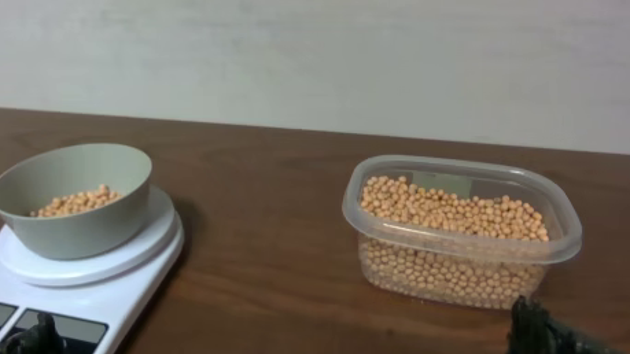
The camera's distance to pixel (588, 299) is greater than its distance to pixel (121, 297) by 5 cm.
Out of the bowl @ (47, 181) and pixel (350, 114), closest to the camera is the bowl @ (47, 181).
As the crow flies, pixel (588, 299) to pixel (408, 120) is 33 cm.
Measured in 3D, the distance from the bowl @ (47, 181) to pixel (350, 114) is 39 cm.
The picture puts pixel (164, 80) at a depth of 64 cm.
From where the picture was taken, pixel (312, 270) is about 37 cm away.
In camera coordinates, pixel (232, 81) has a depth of 62 cm.
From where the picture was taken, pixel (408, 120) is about 62 cm away.
